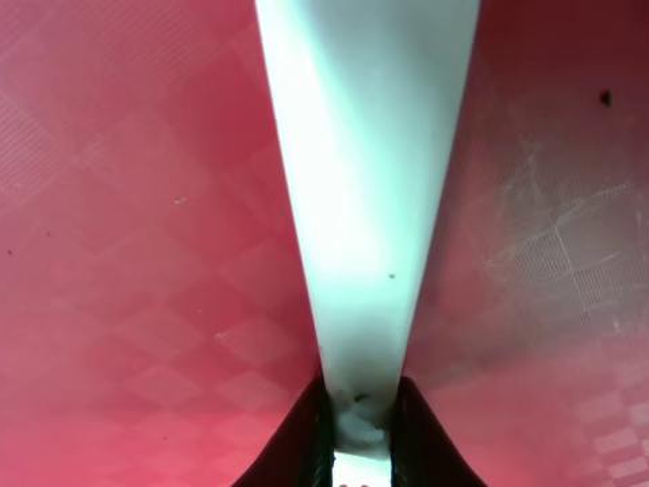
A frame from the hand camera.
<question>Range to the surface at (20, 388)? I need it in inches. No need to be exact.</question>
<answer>Approximately 4 inches.</answer>
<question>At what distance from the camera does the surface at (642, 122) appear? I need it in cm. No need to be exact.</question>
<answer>Approximately 6 centimetres.</answer>
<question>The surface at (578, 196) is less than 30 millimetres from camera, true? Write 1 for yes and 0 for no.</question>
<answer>0</answer>
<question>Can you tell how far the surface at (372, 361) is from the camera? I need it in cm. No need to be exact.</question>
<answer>Approximately 8 centimetres.</answer>
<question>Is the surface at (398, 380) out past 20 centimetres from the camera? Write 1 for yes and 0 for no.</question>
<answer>0</answer>
